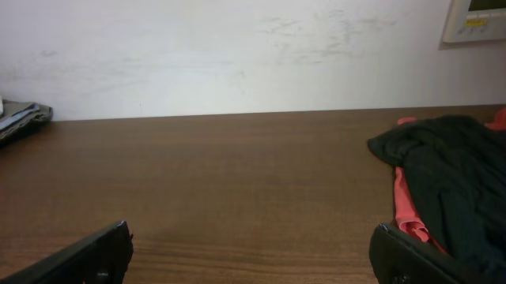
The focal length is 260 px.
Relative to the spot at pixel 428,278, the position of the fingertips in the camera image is higher.
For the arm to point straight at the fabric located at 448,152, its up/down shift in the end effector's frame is 98 mm down.
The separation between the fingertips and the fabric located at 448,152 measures 401 mm.
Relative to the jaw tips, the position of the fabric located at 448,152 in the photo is higher.
